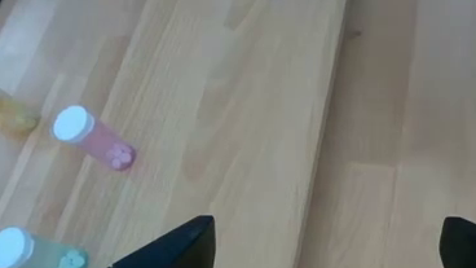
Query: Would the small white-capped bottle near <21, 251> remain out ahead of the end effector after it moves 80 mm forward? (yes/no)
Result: Yes.
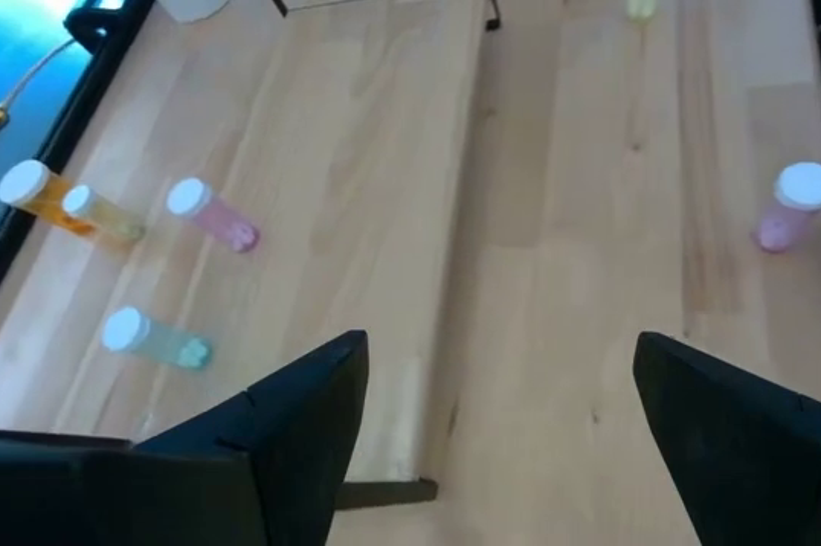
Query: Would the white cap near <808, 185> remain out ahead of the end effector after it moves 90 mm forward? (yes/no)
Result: Yes.
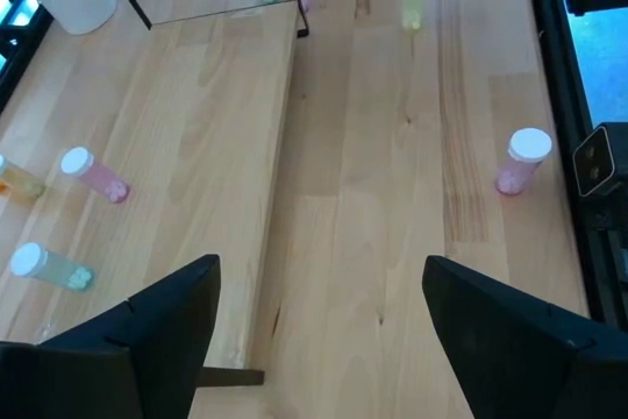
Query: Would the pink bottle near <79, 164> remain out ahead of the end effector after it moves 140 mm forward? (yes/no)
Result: Yes.
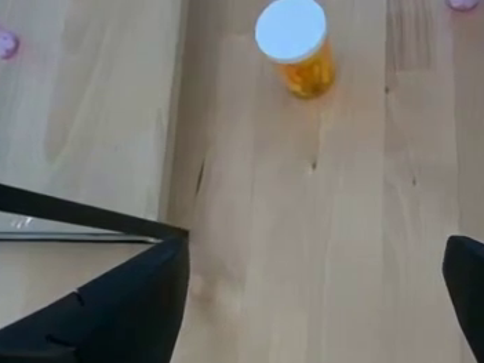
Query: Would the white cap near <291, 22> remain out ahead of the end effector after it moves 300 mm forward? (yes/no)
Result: No.
